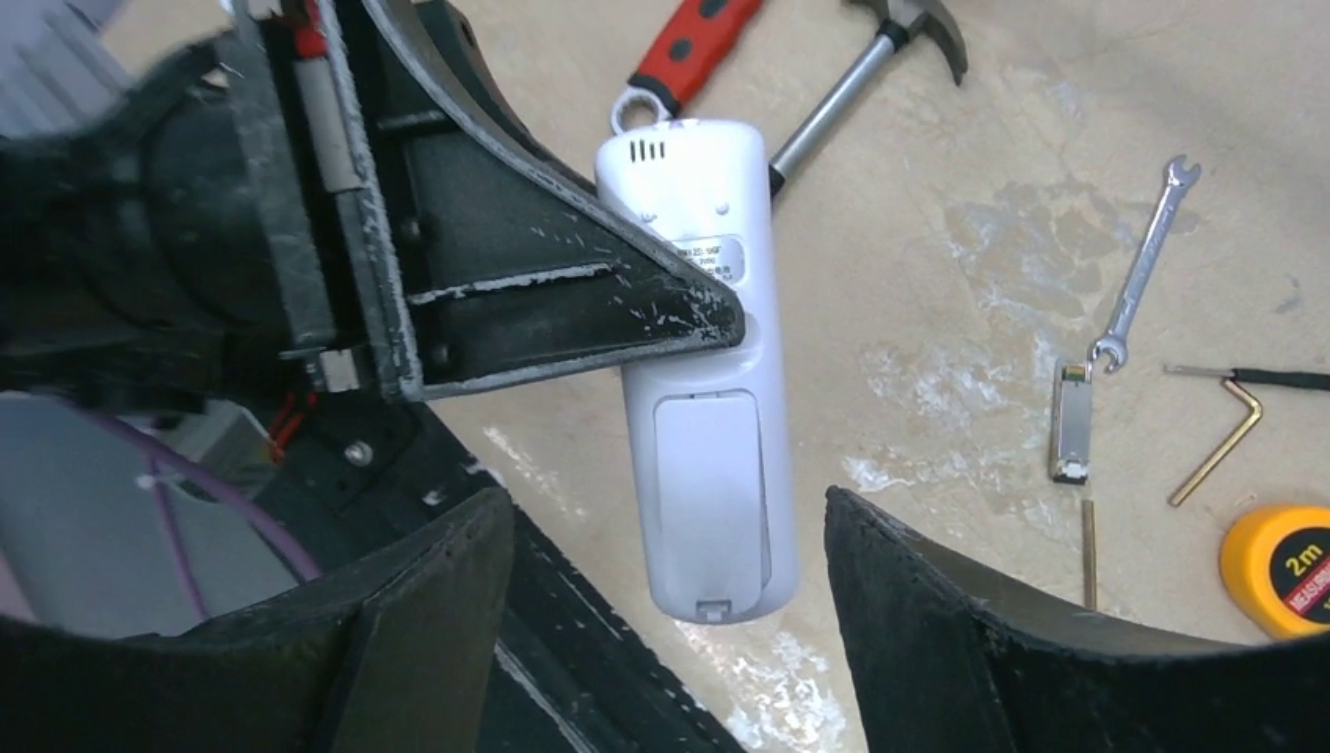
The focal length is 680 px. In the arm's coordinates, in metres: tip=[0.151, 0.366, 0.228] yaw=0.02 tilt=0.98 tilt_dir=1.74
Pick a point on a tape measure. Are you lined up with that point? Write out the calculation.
Tape measure: at (1277, 542)
Where the gripper would land if lowered vertically: (699, 502)
Gap right in the picture ≈ 0.223 m
Gap up in the picture ≈ -0.019 m
Picture right, in the arm's axes = (cos(yaw), sin(yaw)) = (cos(0.02), sin(0.02)) = (1.000, 0.020)
Picture up, in the arm's axes = (-sin(yaw), cos(yaw)) = (-0.020, 1.000)
Move = gap right × picture right + gap up × picture up = 0.223 × (1.000, 0.020) + (-0.019) × (-0.020, 1.000) = (0.223, -0.015) m
New position = tip + move = (0.151, 0.366) + (0.223, -0.015) = (0.374, 0.351) m
Length of the move = √(0.223² + (-0.015)²) = 0.224 m
Lined up (within 0.02 m)? 0.224 ≥ 0.02, so no
